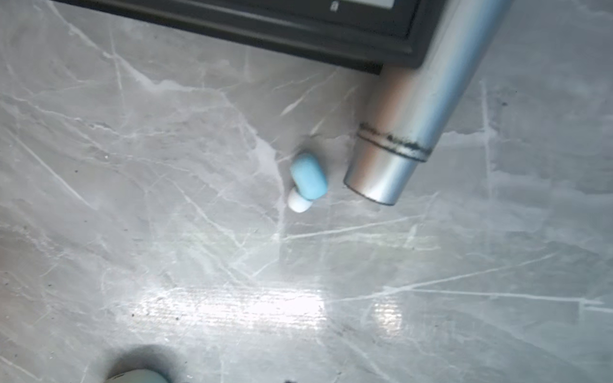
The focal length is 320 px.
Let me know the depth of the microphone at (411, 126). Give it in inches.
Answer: Approximately 5.4 in.
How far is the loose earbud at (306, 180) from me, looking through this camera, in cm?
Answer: I'd estimate 15.8 cm.
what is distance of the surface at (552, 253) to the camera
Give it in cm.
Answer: The surface at (552, 253) sits about 18.2 cm away.
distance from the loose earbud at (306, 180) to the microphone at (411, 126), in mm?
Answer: Just about 48 mm.
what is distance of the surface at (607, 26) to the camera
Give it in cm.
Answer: 16.1 cm, roughly.
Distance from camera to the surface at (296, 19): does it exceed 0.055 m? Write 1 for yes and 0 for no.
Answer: 1
